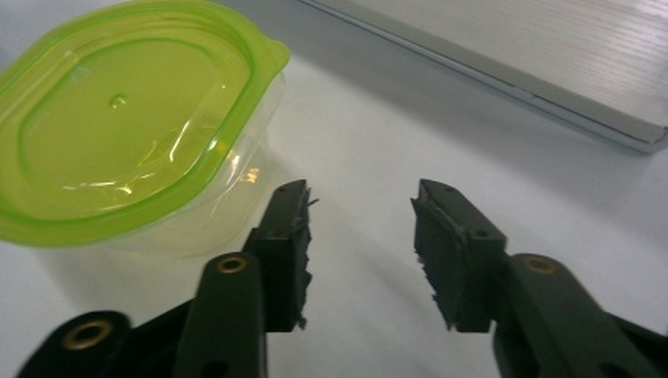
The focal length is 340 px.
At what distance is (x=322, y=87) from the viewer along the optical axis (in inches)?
7.54

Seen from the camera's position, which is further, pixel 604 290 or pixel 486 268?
pixel 604 290

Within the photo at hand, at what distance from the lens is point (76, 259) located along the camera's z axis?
156mm

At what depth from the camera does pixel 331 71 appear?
0.197 m

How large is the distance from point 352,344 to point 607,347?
9.0 centimetres

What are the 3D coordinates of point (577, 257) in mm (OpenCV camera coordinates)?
(94, 27, 132)

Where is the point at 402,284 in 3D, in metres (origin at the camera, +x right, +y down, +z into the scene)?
(0.027, 0.038, 0.134)

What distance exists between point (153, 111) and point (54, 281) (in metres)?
0.088

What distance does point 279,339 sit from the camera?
0.129m

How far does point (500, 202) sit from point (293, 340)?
0.335ft

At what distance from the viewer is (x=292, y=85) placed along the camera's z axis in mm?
195

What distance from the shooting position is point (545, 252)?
13.4cm

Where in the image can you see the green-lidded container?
[134, 118]

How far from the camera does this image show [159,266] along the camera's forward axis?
0.150 m

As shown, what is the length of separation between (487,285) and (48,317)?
0.173 metres

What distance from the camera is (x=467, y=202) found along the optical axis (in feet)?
0.292

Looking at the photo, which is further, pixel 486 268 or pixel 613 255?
pixel 613 255

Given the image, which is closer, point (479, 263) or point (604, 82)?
point (479, 263)
